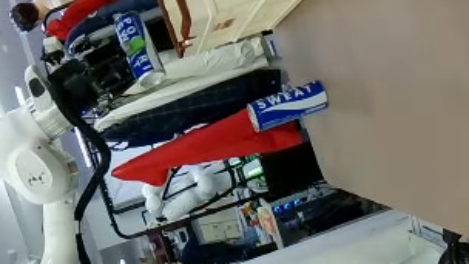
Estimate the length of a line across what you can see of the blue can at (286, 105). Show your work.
Real size: about 13.7 cm
Edge pixels: (250, 119), (324, 92)
Size in the image = sqrt((324 - 250)^2 + (119 - 92)^2) = 79 px
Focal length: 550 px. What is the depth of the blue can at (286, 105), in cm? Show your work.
Depth = focal length * real size / size in the image = 550 * 13.7 / 79 = 95.4 cm
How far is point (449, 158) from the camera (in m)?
0.553
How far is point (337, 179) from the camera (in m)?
1.039
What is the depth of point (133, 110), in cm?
205.2
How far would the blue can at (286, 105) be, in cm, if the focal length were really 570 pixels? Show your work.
Depth = focal length * real size / size in the image = 570 * 13.7 / 79 = 98.8 cm
